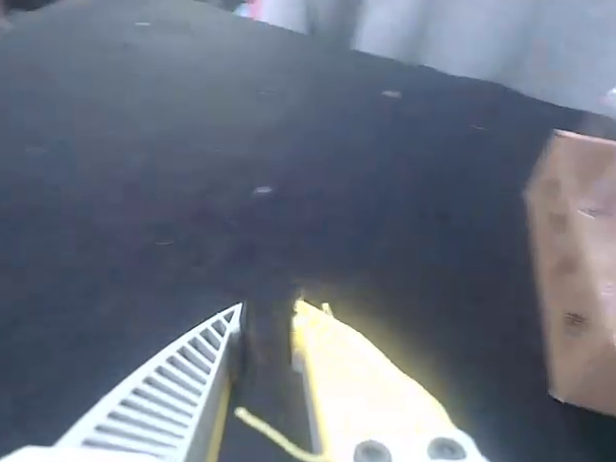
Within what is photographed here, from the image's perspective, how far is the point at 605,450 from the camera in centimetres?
21.0

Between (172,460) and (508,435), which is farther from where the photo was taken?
(508,435)

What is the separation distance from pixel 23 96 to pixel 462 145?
12.83 inches

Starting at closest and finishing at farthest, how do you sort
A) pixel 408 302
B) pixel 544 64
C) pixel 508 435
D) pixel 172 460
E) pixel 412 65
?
pixel 172 460 → pixel 508 435 → pixel 408 302 → pixel 412 65 → pixel 544 64

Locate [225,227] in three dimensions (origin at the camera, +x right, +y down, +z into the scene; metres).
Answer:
(-0.049, -0.002, 0.270)

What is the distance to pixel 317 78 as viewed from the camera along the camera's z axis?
391 mm

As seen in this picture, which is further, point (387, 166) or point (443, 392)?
point (387, 166)

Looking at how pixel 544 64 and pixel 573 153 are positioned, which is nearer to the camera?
pixel 573 153

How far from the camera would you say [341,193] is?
0.302 m

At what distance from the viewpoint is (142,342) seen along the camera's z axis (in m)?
0.217

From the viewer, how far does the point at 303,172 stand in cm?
31.2

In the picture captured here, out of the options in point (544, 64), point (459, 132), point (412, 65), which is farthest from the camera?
point (544, 64)

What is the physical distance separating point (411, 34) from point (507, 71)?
128 millimetres

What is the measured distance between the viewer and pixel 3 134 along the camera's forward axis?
305 mm

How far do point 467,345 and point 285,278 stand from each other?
0.099 meters

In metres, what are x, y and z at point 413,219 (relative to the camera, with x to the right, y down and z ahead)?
(0.066, -0.007, 0.294)

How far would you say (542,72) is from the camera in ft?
1.887

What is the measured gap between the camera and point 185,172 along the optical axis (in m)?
0.298

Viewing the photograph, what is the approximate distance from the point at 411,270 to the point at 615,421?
118mm

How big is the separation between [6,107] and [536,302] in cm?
37.0

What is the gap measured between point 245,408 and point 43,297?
0.116m

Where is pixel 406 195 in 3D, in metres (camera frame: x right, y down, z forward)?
(0.065, -0.024, 0.308)

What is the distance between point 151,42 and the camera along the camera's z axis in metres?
0.401
